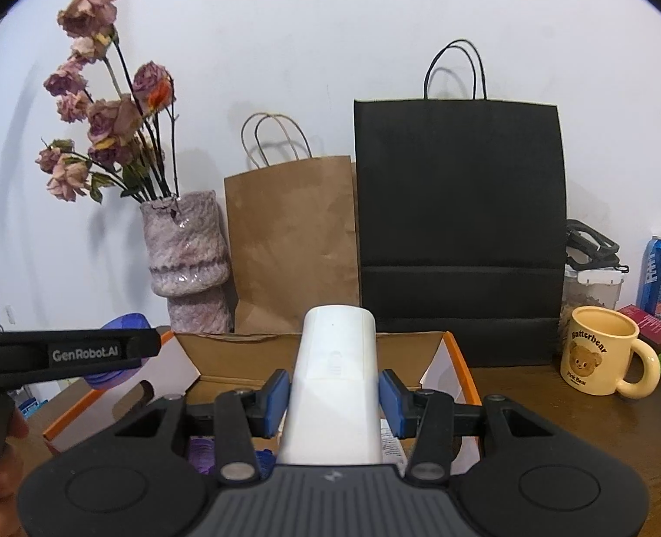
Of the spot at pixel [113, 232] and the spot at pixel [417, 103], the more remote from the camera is the spot at pixel [113, 232].
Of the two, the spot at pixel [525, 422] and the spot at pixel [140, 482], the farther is the spot at pixel [525, 422].
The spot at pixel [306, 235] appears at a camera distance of 43.5cm.
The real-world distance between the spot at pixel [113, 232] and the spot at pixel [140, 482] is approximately 74.6cm.
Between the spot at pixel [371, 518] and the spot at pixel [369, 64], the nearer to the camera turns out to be the spot at pixel [371, 518].
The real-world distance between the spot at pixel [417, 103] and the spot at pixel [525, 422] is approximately 35.8cm.
